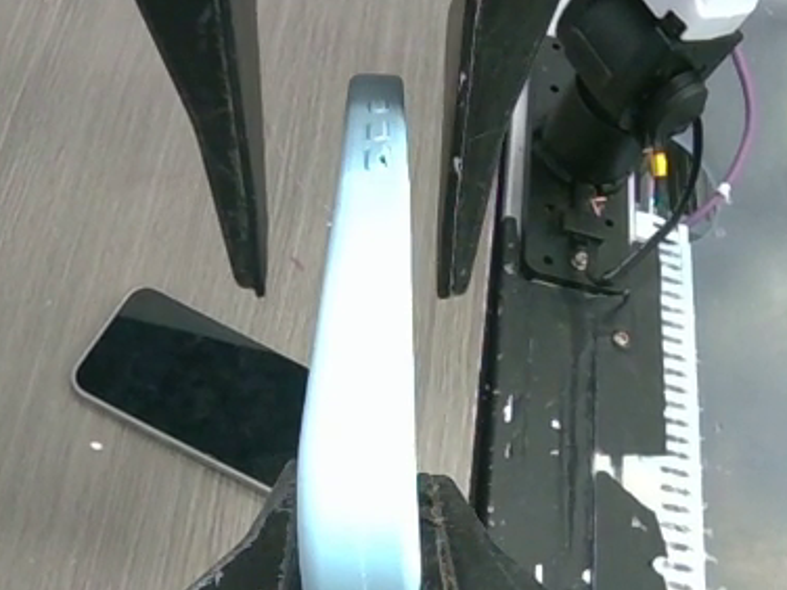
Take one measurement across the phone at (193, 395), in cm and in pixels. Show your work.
Physical size ≈ 6.8 cm
Edges: (170, 442), (228, 329)
Size in the image = √((228 - 170)² + (442 - 329)²) = 127 px
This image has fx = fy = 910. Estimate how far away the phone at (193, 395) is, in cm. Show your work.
Depth = focal length · physical size / size in the image = 910 · 6.8 / 127 = 48.7 cm
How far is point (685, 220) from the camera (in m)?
0.60
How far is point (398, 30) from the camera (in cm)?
61.3
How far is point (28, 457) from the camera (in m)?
0.43
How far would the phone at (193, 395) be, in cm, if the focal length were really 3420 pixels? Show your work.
Depth = focal length · physical size / size in the image = 3420 · 6.8 / 127 = 183.1 cm
